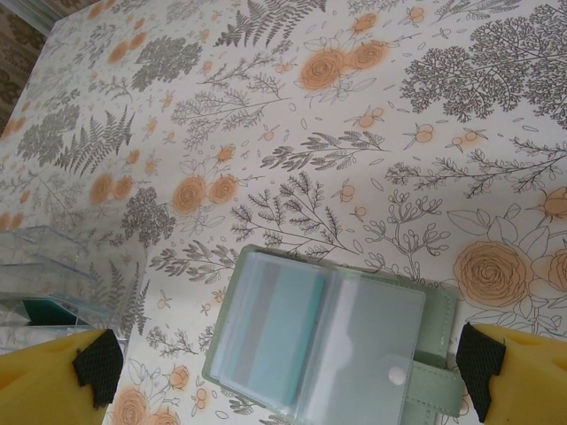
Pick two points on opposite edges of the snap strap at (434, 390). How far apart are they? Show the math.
True span ~ 2.1 cm
Edge pixels: (430, 409), (441, 369)
Span in the image = sqrt((441 - 430)**2 + (409 - 369)**2) = 41 px
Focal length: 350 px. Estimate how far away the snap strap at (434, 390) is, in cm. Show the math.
Distance = focal length * true span / span in the image = 350 * 2.1 / 41 = 17.9 cm
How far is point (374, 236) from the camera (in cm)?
23.9
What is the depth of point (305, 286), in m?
0.237
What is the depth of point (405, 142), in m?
0.253
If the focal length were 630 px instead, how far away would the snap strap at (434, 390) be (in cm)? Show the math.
Distance = focal length * true span / span in the image = 630 * 2.1 / 41 = 32.3 cm
